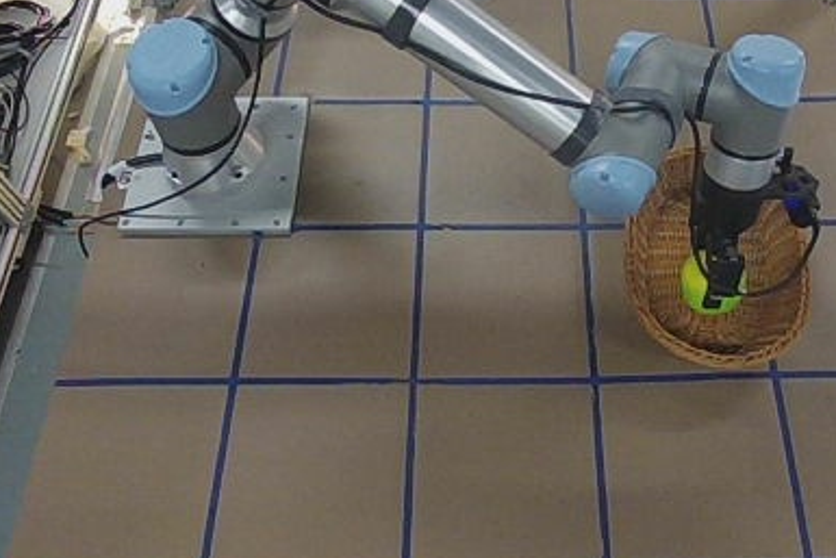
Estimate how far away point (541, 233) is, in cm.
117.8
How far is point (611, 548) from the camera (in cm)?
95.7
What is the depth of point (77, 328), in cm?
110.7
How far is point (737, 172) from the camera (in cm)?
85.5
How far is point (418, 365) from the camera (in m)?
1.078
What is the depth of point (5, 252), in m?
1.933
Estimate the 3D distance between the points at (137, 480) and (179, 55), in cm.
54.2
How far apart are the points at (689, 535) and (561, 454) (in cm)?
18.0
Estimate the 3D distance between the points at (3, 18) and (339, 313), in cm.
186.5
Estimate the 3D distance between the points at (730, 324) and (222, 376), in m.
0.685
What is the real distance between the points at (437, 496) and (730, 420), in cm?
38.7
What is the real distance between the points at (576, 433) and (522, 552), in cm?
16.3
